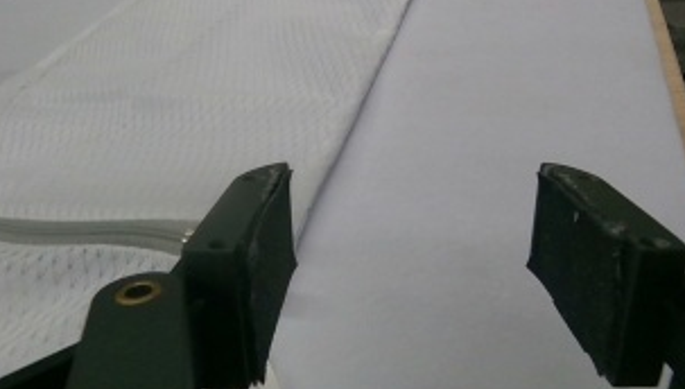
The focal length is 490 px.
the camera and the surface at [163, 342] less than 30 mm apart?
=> No
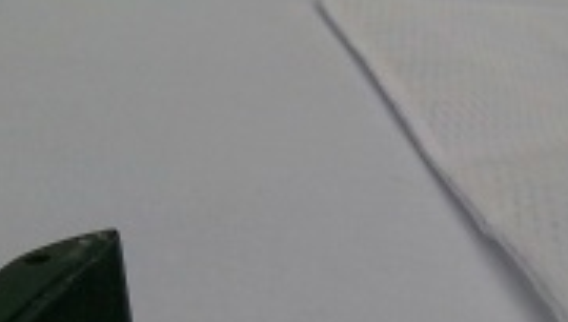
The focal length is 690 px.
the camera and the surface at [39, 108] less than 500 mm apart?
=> Yes
